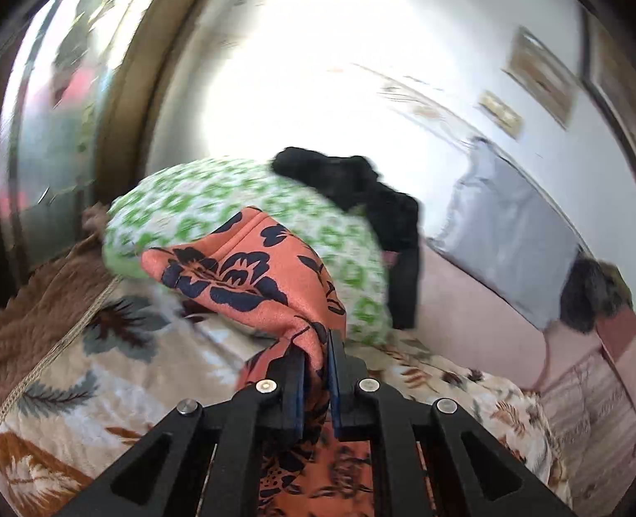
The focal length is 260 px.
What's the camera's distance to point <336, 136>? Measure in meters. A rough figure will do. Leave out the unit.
0.69
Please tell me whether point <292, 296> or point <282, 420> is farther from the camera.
point <292, 296>
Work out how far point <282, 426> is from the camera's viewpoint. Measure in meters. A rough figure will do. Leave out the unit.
0.06
